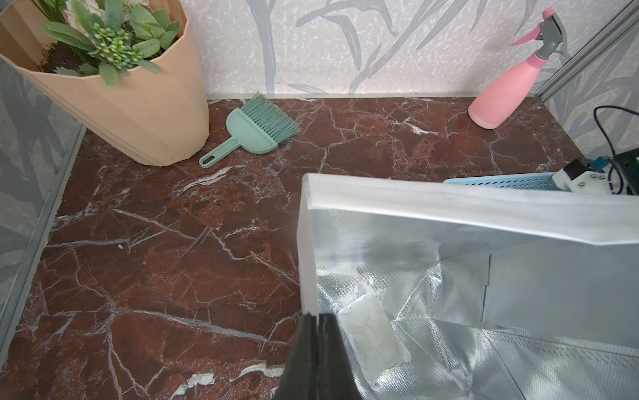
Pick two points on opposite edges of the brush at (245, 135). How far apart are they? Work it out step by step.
Actual size ≈ 18.9 cm
Edge pixels: (203, 167), (280, 110)
Apparent size = √((280 - 203)² + (167 - 110)²) = 96 px
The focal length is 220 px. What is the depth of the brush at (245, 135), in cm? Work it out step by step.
Distance from the camera = focal length · actual size / apparent size = 220 · 18.9 / 96 = 43.3 cm
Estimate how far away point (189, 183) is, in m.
0.39
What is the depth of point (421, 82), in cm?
58.9
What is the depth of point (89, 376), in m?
0.27
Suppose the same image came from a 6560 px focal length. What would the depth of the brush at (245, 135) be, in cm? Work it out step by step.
Distance from the camera = focal length · actual size / apparent size = 6560 · 18.9 / 96 = 1291.5 cm
